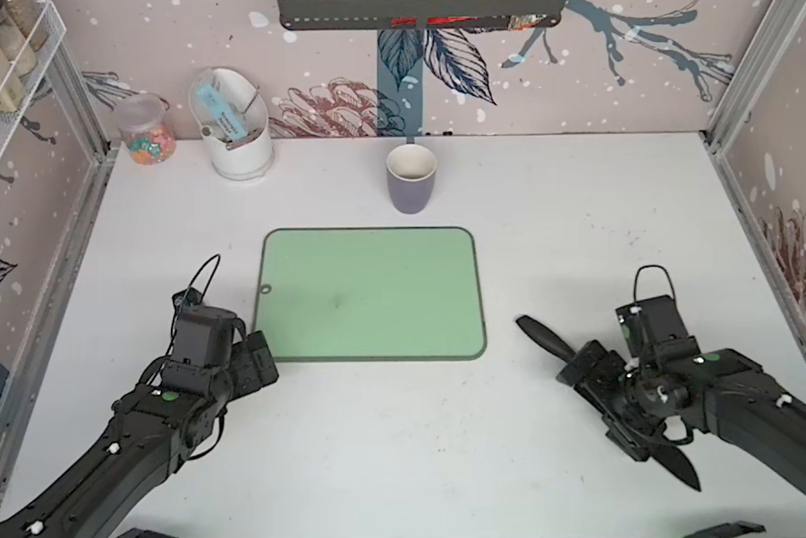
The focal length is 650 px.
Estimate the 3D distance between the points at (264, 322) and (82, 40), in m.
0.574
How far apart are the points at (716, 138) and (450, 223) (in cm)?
56.3
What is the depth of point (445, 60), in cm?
117.4
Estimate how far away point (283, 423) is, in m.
0.890
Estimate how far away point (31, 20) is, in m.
0.879
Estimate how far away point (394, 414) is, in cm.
88.6
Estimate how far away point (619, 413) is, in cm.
77.4
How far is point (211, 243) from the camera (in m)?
1.084
